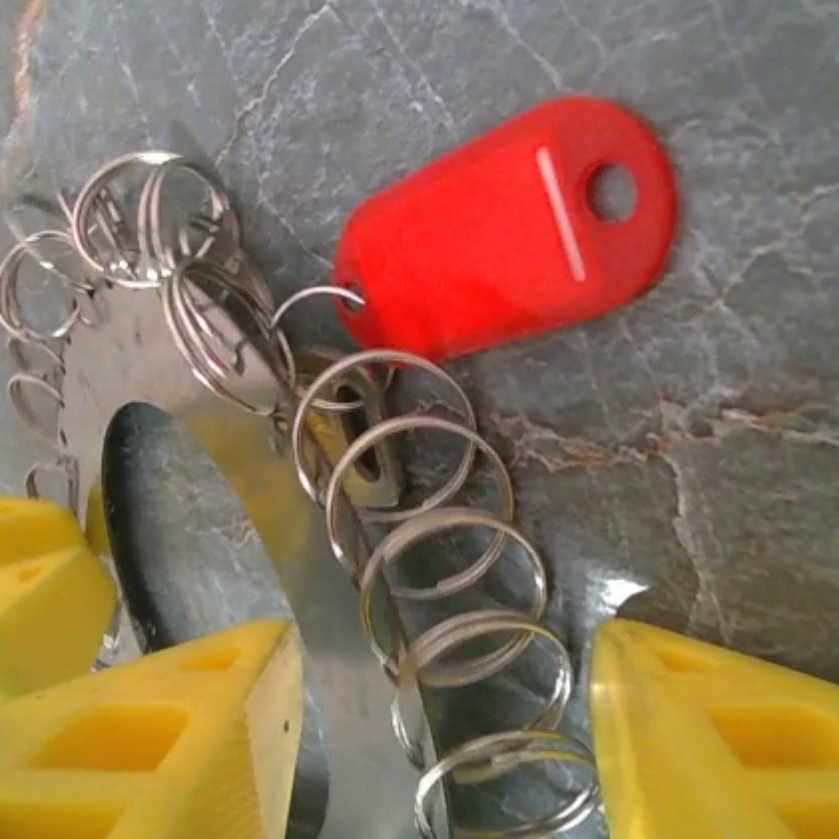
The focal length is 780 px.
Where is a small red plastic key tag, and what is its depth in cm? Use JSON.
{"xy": [489, 250], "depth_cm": 8.6}
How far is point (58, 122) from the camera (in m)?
0.157
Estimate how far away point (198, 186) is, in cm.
12.5
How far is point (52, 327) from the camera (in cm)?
18.2
